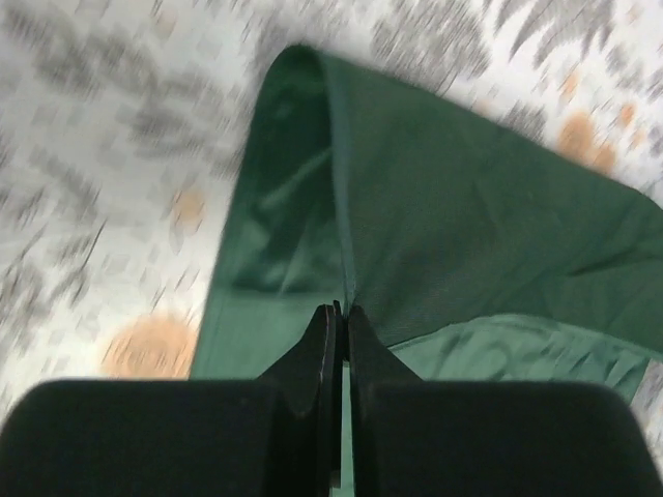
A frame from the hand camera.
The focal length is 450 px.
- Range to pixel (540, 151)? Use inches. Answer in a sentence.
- The range from the camera to pixel (540, 151) is 10.9 in.
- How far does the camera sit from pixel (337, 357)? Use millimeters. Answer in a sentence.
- The distance from the camera to pixel (337, 357) is 98 mm.
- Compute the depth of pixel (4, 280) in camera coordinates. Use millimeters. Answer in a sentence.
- Pixel (4, 280) has a depth from the camera of 165 mm.
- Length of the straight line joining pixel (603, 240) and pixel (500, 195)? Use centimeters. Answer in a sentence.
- The estimated distance from pixel (500, 195) to pixel (603, 240) is 12.1 cm.
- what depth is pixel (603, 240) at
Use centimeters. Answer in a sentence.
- Along the camera's viewing axis, pixel (603, 240) is 32.5 cm out.
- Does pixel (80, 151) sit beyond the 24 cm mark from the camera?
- nope
